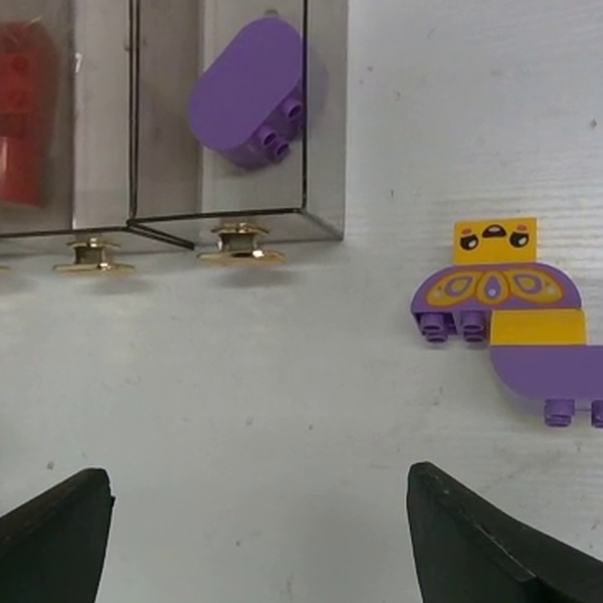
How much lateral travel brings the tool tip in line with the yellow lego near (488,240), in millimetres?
88 millimetres to the right, approximately.
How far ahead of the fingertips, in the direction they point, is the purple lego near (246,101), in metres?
Approximately 0.204 metres.
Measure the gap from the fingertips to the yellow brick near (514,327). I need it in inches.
Estimated at 5.1 inches.
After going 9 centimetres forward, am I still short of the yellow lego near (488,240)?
Yep.
